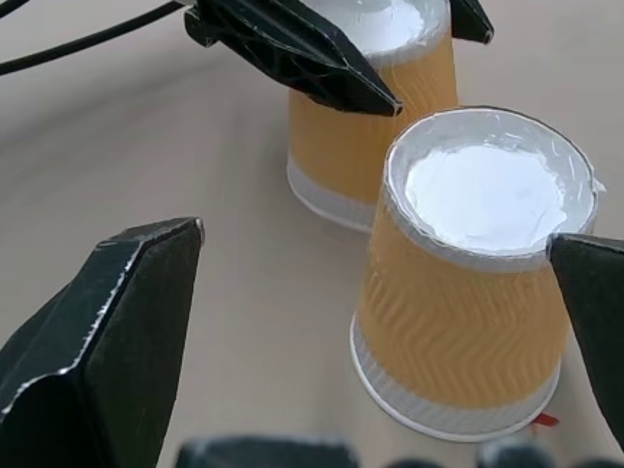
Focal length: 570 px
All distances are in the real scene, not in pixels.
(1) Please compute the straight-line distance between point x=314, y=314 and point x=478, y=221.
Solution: I'd say 92 millimeters.
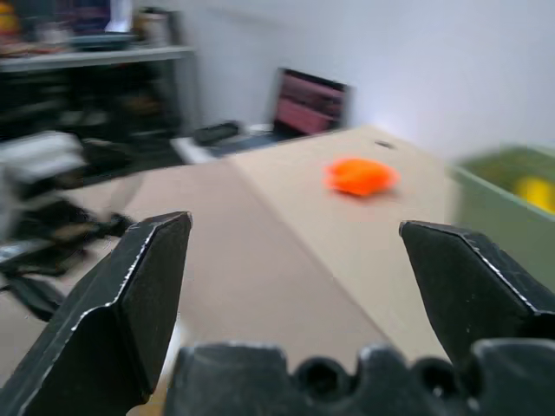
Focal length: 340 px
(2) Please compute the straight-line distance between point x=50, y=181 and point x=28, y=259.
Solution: I'd say 71 millimeters.
